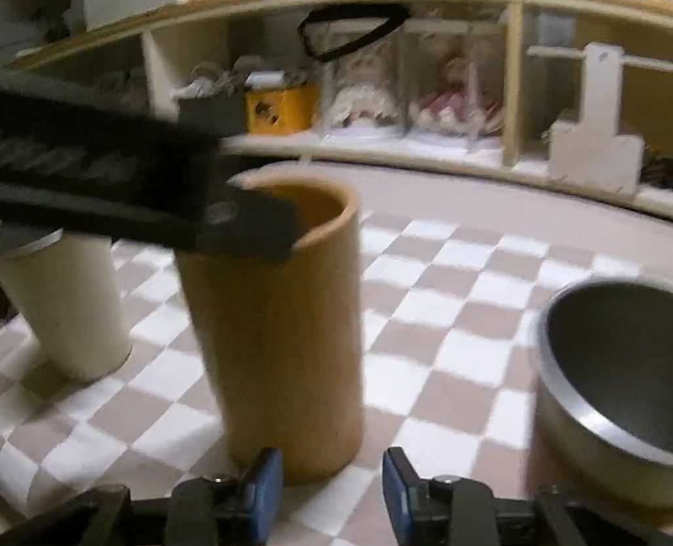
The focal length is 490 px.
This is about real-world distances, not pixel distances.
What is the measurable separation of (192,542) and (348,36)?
2.685ft

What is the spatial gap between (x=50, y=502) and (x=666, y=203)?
73.9cm

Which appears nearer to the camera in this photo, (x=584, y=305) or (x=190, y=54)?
(x=584, y=305)

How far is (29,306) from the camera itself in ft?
0.774

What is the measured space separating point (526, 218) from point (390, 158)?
0.941 ft

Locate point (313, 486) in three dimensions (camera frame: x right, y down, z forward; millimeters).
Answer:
(-10, 95, 205)

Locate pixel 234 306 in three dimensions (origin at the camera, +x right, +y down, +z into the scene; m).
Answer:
(-0.034, 0.011, 0.160)

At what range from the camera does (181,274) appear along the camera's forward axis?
0.167 meters

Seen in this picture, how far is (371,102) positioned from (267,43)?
383 mm

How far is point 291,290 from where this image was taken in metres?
0.157

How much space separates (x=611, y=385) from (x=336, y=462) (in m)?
0.123

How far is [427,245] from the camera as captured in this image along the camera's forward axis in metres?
0.392

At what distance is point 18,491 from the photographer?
0.211 m

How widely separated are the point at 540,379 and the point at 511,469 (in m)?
0.101

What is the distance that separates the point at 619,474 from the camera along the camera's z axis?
98mm

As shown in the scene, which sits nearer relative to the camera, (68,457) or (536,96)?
(68,457)

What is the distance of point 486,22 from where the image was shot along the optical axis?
0.645m

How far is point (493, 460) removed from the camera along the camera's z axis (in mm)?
208

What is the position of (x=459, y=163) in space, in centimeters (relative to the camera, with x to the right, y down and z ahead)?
(18.0, -16.4, 69.5)

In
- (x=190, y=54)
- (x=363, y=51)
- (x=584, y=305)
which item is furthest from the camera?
(x=190, y=54)

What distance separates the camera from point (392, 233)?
412 millimetres

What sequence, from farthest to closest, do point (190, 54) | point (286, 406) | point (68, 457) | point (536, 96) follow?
point (190, 54) → point (536, 96) → point (68, 457) → point (286, 406)
